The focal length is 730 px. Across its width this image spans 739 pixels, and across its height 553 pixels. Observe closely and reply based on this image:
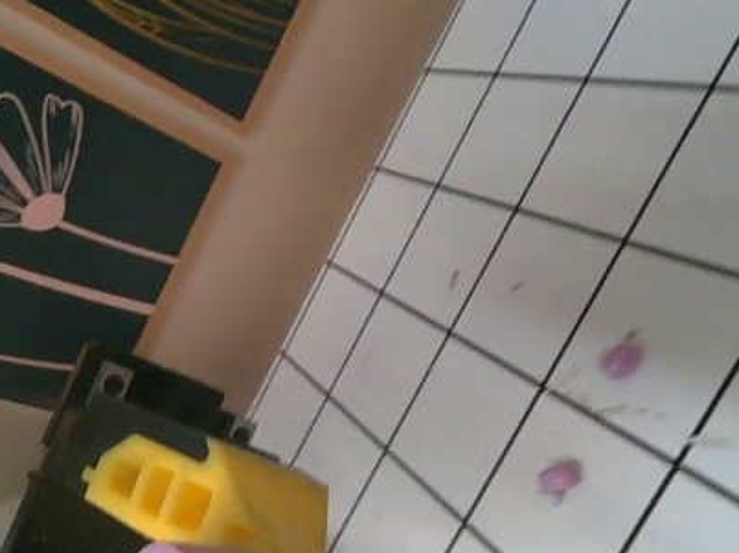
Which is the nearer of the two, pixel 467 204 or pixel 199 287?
pixel 467 204

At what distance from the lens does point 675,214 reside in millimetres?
439

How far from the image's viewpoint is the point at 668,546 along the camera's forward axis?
0.36m

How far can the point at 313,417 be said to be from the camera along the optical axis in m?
0.63

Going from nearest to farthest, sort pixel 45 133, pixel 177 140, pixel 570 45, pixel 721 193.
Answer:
pixel 721 193, pixel 570 45, pixel 45 133, pixel 177 140

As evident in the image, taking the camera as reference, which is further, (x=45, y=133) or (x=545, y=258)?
(x=45, y=133)

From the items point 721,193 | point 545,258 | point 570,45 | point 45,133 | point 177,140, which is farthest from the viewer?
point 177,140

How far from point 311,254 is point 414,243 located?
161 mm

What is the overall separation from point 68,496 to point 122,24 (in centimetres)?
55.7

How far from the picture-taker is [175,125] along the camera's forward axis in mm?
688

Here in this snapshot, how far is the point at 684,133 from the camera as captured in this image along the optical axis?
1.501 feet

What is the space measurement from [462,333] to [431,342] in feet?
0.10

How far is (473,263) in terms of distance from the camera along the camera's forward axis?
0.55 meters

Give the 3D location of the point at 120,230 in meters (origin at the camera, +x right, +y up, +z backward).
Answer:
(-0.239, 0.044, -0.684)

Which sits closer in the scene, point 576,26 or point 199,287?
point 576,26

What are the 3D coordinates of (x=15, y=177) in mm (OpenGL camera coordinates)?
(-314, 89, -627)

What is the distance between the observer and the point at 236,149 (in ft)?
2.37

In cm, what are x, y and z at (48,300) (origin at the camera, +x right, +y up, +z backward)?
(-30.5, -2.2, -66.4)

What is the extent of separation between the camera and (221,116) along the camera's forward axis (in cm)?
70.7

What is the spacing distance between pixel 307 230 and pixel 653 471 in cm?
46.8

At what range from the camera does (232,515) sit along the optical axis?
14.4cm

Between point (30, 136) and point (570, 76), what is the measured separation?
1.471 ft

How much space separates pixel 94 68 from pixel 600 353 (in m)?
0.49
